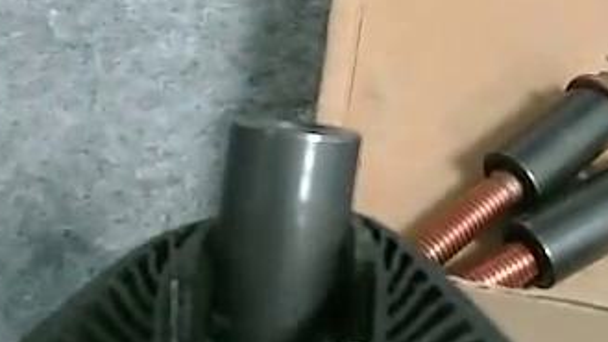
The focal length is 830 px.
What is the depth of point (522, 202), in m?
0.19
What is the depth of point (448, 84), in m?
0.22
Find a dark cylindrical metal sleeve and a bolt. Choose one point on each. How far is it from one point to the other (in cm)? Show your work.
Dark cylindrical metal sleeve: at (279, 237), depth ~ 10.2 cm
Bolt: at (590, 119), depth ~ 20.2 cm
Offset across the image ~ 7.1 cm
Depth offset = 20.2 - 10.2 = 10.0 cm
Distance = sqrt(offset across the image**2 + depth offset**2) = sqrt(7.1**2 + 10.0**2) = 12.3 cm
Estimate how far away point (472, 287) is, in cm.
15.9
